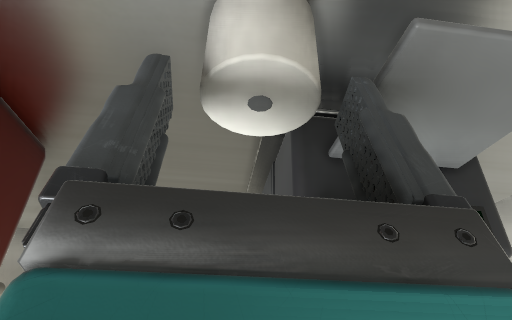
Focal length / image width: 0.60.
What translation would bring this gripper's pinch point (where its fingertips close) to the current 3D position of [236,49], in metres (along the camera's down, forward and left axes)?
(-0.015, -0.017, 0.010)

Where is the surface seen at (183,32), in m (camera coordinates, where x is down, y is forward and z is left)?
(-0.077, 0.188, 0.044)

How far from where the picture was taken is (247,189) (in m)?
0.373

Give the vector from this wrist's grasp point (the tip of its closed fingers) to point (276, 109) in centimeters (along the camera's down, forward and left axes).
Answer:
(0.7, 0.8, -0.9)

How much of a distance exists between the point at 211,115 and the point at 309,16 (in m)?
0.072

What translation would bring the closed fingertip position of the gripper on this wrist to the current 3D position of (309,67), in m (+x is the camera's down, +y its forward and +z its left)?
(-0.009, -0.012, -0.022)

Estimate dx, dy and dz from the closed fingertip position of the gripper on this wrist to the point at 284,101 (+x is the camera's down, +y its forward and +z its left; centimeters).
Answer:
(0.4, 0.2, -1.2)

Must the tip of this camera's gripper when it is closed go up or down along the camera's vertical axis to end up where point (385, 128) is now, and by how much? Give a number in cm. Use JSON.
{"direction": "down", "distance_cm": 2.1}

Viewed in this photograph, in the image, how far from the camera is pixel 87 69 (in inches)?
8.50

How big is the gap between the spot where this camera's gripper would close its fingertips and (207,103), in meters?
0.027

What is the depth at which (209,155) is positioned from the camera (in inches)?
12.36

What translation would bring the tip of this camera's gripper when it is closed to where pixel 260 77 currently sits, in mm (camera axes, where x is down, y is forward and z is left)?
(-4, -11, 0)

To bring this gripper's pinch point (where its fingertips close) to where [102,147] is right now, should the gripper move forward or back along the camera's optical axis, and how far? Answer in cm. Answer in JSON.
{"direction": "back", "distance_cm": 6.3}

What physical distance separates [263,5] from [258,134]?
0.216 ft

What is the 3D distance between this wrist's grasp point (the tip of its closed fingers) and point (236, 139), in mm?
139

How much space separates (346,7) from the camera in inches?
6.75

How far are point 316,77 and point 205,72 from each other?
0.051 m

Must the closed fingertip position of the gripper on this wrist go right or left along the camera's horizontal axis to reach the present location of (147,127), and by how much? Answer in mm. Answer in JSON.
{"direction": "left", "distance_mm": 36}

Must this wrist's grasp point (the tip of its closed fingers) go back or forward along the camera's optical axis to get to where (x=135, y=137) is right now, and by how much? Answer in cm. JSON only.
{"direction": "back", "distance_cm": 5.6}

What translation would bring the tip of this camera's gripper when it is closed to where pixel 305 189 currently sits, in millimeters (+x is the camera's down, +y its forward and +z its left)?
(52, 58, -31)
